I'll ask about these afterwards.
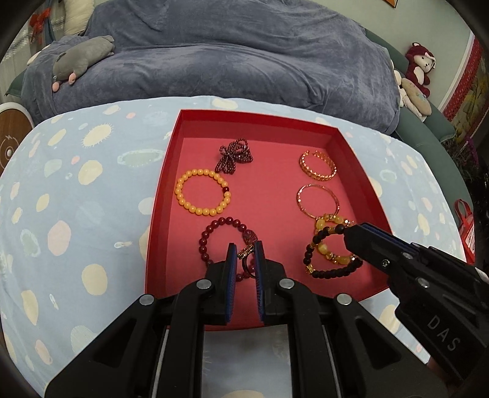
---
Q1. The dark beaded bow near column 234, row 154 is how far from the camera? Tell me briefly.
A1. The dark beaded bow near column 234, row 154 sits about 23.8cm away.

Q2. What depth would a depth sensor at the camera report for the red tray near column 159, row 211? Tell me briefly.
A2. Estimated at 14.8cm.

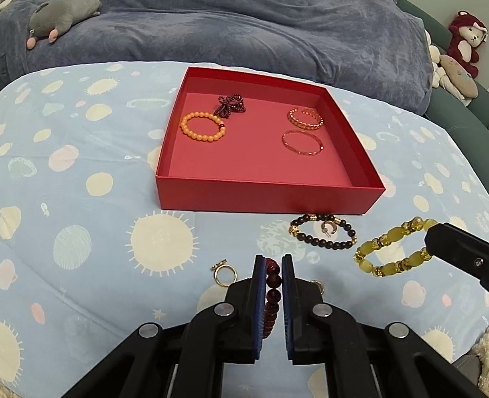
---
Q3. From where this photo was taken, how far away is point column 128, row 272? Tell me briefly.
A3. 19.5cm from the camera.

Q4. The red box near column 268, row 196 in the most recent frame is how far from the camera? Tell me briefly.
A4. Roughly 23.5cm.

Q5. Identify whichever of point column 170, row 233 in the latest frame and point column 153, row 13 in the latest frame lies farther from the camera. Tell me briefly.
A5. My answer is point column 153, row 13 in the latest frame.

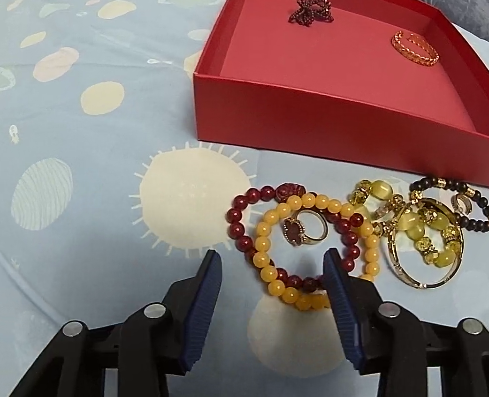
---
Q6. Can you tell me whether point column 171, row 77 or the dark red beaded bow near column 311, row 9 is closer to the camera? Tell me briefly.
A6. It's point column 171, row 77.

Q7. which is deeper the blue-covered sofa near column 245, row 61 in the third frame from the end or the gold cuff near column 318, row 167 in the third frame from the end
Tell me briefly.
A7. That would be the blue-covered sofa.

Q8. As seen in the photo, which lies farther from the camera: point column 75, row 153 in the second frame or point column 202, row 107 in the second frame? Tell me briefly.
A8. It's point column 202, row 107 in the second frame.

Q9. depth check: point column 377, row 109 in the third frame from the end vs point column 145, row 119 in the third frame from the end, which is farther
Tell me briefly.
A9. Point column 377, row 109 in the third frame from the end.

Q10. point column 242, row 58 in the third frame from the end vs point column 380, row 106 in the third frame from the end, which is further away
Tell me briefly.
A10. Point column 380, row 106 in the third frame from the end sits farther back.

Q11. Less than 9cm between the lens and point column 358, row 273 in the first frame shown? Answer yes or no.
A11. no

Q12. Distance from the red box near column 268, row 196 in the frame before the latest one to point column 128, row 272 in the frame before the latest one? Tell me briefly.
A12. My estimate is 14.9cm.

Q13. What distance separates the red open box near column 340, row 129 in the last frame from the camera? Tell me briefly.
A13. The red open box near column 340, row 129 in the last frame sits about 14.3cm away.

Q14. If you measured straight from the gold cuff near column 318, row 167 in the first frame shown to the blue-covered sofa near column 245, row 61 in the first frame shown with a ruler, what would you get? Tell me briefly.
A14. About 66.0cm apart.

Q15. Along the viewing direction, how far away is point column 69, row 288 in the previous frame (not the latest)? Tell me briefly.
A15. 17.1cm from the camera.

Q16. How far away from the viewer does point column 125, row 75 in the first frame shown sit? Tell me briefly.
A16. The camera is 53.7cm from point column 125, row 75 in the first frame shown.

